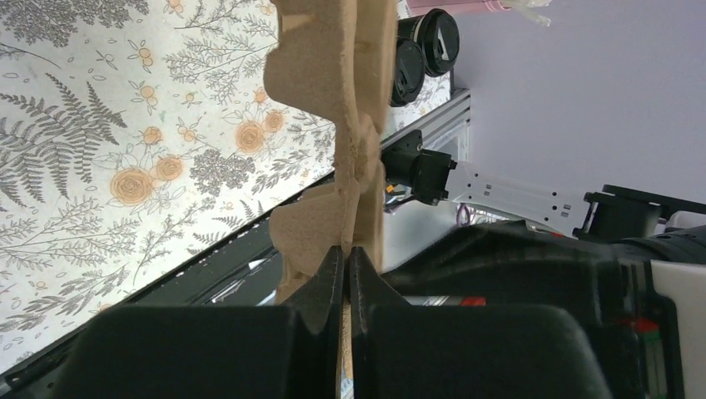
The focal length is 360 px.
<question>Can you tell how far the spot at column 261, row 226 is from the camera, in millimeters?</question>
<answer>around 510 millimeters</answer>
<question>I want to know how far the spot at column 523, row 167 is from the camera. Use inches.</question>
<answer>around 33.5 inches</answer>
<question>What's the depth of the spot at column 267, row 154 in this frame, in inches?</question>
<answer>around 19.1 inches</answer>
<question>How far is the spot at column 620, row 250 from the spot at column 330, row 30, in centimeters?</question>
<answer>around 13.7 centimeters</answer>
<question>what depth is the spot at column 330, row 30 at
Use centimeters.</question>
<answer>around 12.9 centimeters</answer>
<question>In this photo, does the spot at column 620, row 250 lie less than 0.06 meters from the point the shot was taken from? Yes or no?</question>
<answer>no</answer>
